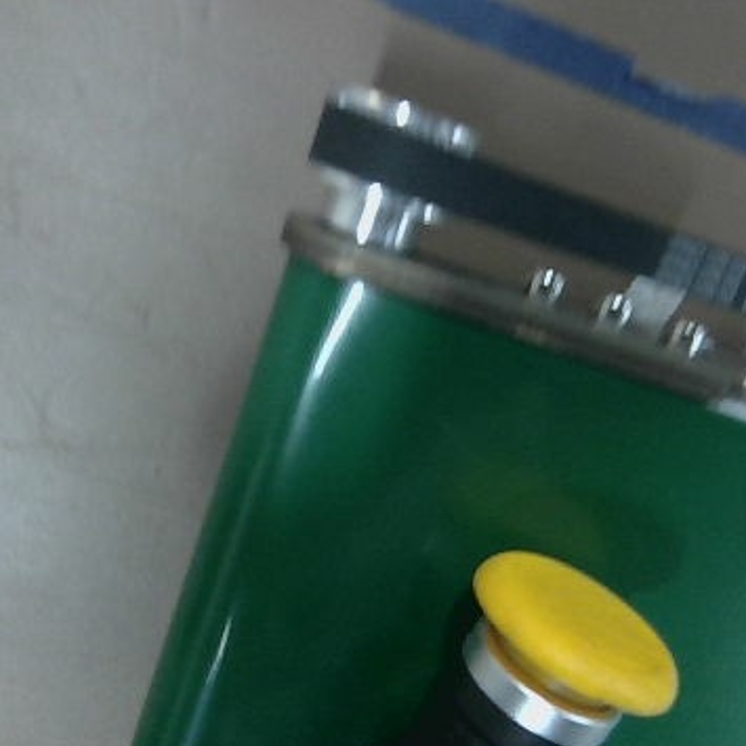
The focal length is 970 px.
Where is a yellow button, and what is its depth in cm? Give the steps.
Pixel: (570, 633)
Opposite edges: (494, 558), (650, 714)
Size in the image = √((650 − 494)² + (714 − 558)²) = 221 px
Physical size ≈ 3.8 cm
Distance from the camera = focal length × physical size / size in the image = 970 × 3.8 / 221 = 16.7 cm
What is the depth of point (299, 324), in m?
0.164
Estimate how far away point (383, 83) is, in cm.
21.6
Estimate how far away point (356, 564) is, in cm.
17.8
